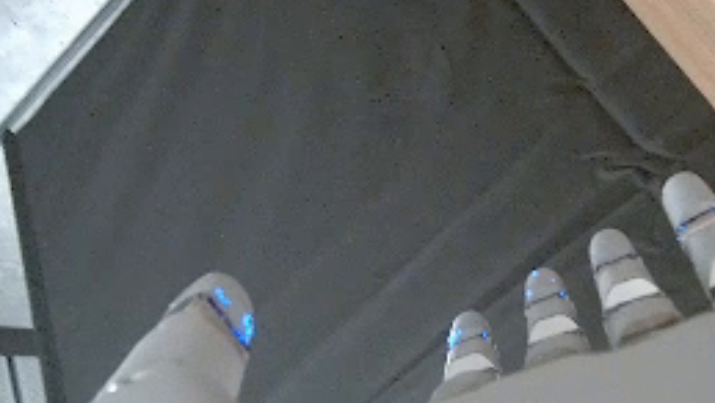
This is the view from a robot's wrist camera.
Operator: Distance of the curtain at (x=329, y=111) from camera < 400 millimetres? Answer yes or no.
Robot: No
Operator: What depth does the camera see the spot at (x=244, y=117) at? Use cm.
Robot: 84.1
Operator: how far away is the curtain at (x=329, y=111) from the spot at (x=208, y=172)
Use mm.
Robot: 192
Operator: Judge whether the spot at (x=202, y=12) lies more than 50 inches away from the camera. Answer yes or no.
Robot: No
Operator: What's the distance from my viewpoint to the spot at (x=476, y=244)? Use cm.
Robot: 61.5
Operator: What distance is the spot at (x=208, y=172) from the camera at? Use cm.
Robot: 84.9
